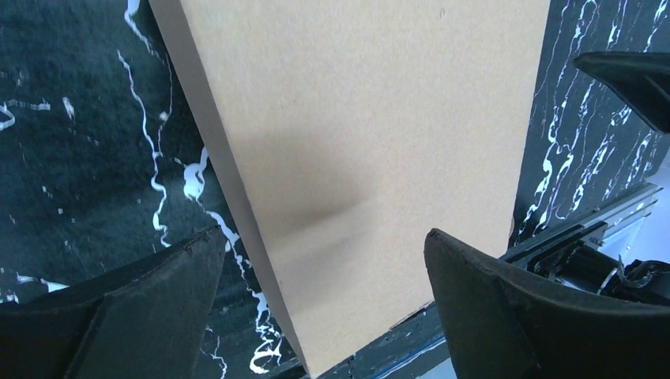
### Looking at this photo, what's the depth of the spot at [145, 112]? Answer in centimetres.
16.0 centimetres

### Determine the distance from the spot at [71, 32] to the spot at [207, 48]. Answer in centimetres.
7.4 centimetres

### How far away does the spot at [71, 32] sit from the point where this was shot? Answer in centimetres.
13.5 centimetres

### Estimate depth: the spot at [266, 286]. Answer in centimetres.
19.5 centimetres

